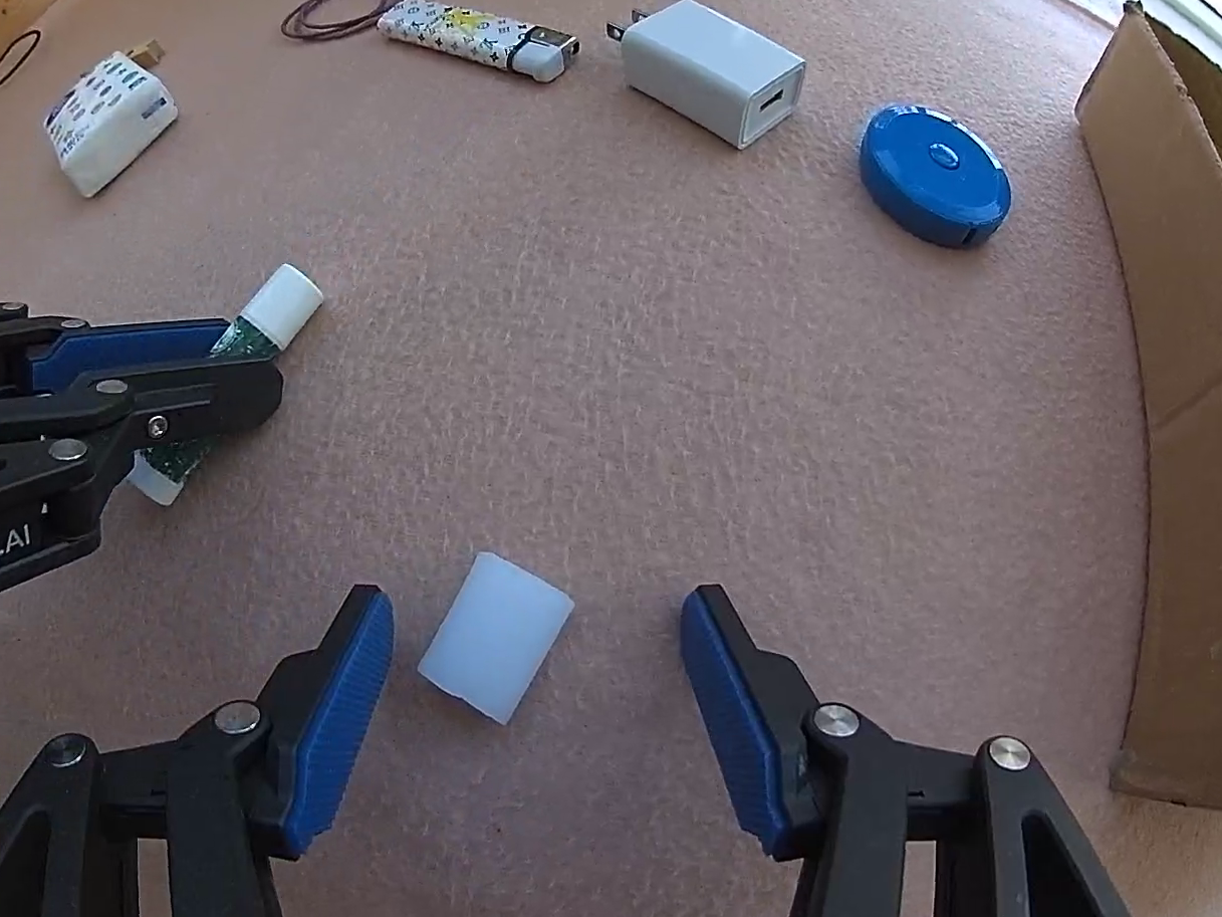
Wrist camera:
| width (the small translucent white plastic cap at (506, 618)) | 21 mm. |
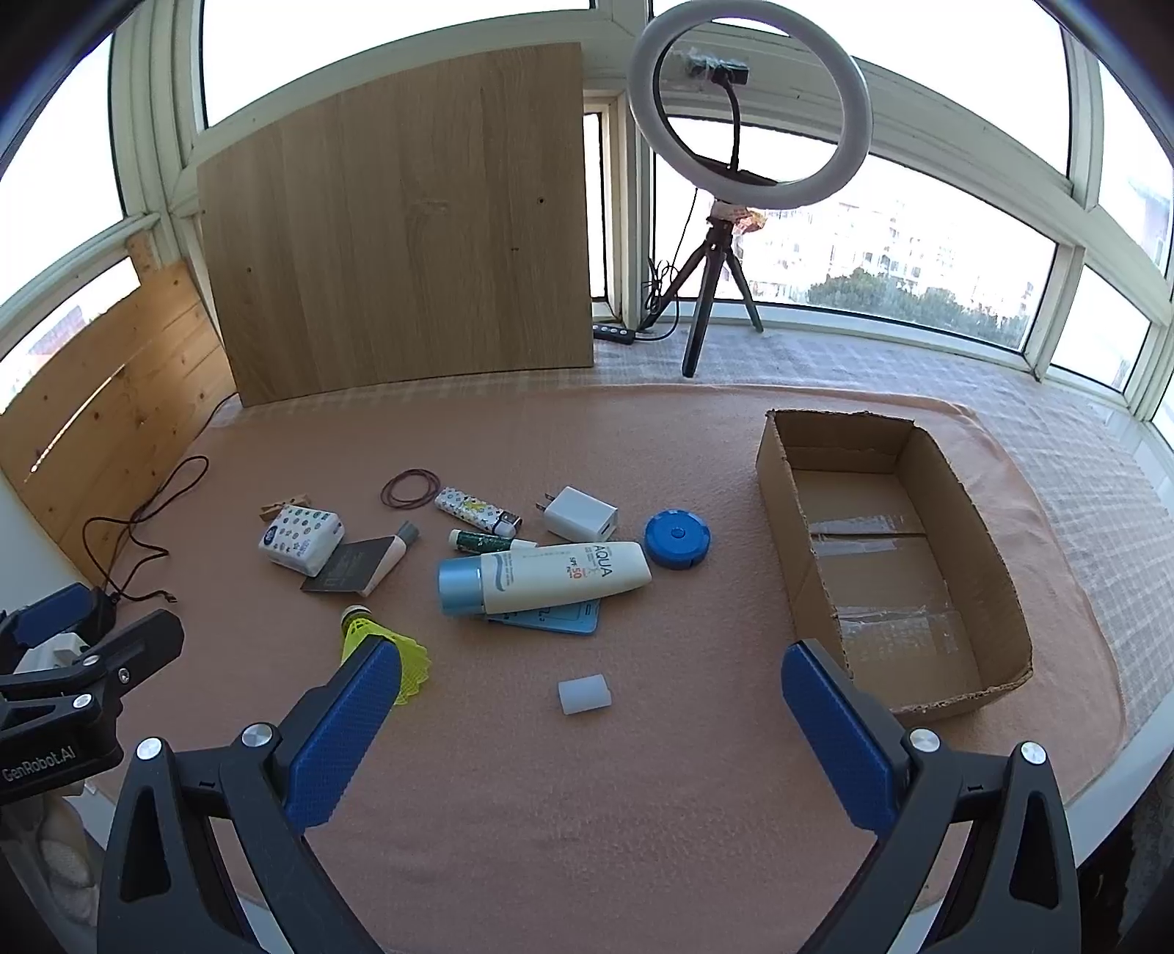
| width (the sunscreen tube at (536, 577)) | 40 mm. |
